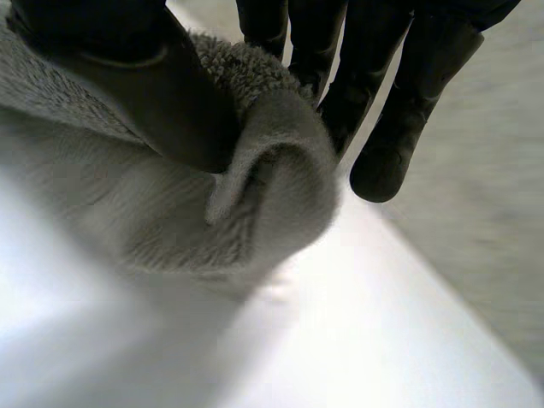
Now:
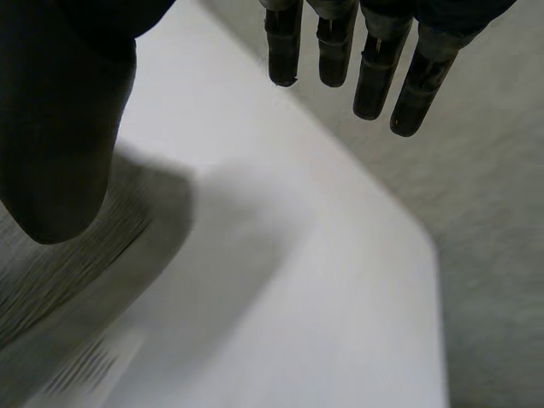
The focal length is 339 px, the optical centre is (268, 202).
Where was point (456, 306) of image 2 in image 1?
out of view
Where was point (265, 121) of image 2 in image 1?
[392, 267]
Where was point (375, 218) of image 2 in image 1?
[487, 360]
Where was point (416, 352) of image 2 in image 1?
out of view
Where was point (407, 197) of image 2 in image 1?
[510, 340]
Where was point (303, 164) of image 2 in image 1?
[425, 307]
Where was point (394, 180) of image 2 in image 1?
[496, 322]
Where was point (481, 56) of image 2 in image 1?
out of view
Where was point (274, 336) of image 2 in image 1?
out of view
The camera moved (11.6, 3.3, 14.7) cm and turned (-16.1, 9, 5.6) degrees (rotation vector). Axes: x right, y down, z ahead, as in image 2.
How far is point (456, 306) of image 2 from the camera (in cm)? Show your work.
Match in image 1: out of view, so can't triangulate
Estimated depth ~ 59.2 cm
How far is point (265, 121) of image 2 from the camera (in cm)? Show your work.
Match in image 1: (392, 267)
Lens distortion: small
With the camera's turn undone = (392, 267) rotated by (16.1, -9, -5.6) degrees = (334, 161)
Disparity in x = 334 - 265 = 69 px
Pixels from centre = 334 - 268 = 66 px
Depth = (focal length * move right - pixels from centre * move ahead) / disparity = (339 * 11.6 - 66 * 14.7) / 69 = (3932.4 - 970.2) / 69 = 2962.2 / 69 = 42.9 cm
